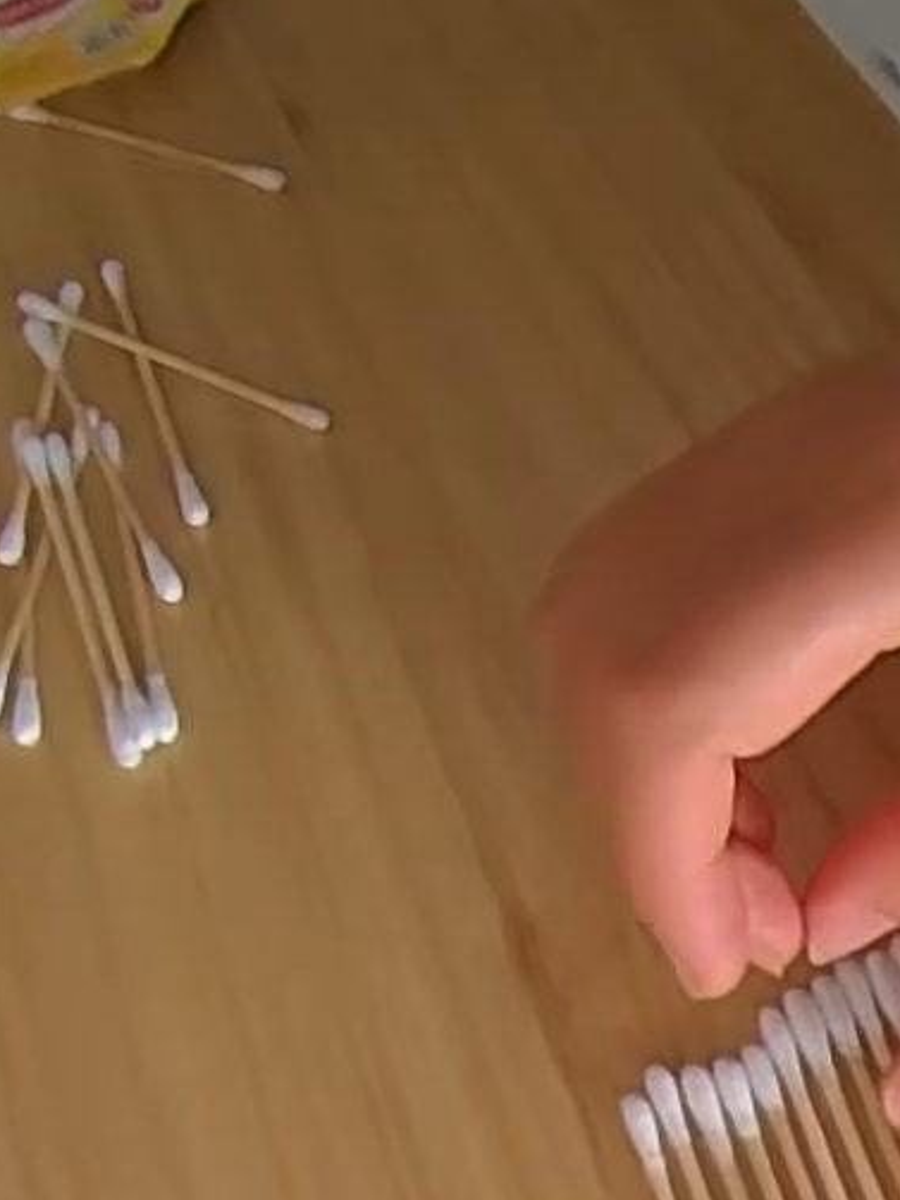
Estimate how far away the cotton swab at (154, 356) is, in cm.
31.8
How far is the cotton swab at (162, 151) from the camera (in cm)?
35.3
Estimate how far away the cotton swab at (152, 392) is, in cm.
31.5
